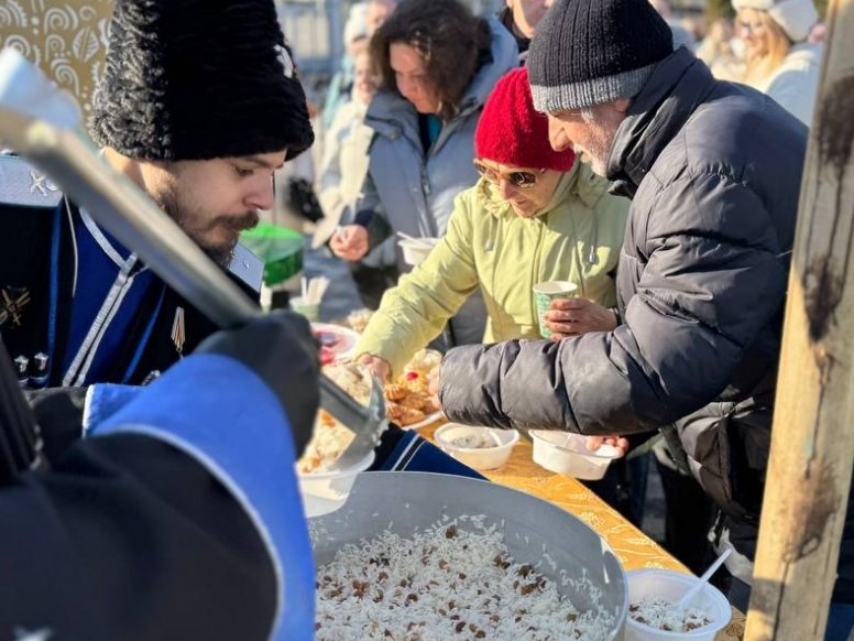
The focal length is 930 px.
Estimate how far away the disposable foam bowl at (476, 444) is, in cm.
238.7
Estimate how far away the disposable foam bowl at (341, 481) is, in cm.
120.0
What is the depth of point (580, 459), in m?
2.338
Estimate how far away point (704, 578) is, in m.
1.658
